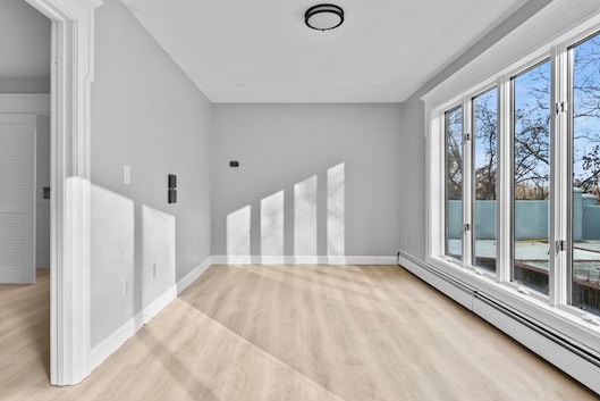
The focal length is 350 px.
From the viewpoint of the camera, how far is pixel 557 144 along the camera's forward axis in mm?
2490

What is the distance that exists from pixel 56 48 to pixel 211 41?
158 cm

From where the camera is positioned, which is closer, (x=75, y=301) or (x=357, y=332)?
(x=75, y=301)

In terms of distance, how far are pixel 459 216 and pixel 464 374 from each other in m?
2.24

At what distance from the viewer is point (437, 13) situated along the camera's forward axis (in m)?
2.84

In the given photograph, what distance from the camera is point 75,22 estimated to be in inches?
78.6

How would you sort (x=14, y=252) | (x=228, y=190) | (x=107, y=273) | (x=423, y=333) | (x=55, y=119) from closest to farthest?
(x=55, y=119) < (x=107, y=273) < (x=423, y=333) < (x=14, y=252) < (x=228, y=190)

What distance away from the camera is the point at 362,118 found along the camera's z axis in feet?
18.9

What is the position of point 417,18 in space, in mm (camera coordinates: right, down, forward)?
(982, -1518, 2938)

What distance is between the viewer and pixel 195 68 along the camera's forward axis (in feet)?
13.3

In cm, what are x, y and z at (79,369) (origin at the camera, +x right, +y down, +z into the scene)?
(-129, 99, 203)

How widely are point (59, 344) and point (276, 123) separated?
4397 mm

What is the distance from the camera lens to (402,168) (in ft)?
18.7

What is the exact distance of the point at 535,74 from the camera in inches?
110

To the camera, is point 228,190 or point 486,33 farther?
point 228,190

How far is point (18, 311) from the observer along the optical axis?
3.28 m

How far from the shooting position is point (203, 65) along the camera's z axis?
3933 mm

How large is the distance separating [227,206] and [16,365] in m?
3.68

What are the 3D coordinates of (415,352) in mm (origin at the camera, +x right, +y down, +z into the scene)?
(816, 1074, 2512)

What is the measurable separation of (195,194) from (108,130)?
241 centimetres

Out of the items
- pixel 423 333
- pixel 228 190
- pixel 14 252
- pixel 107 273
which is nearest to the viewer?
pixel 107 273

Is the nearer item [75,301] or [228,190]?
[75,301]

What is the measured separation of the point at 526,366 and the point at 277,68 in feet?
11.9
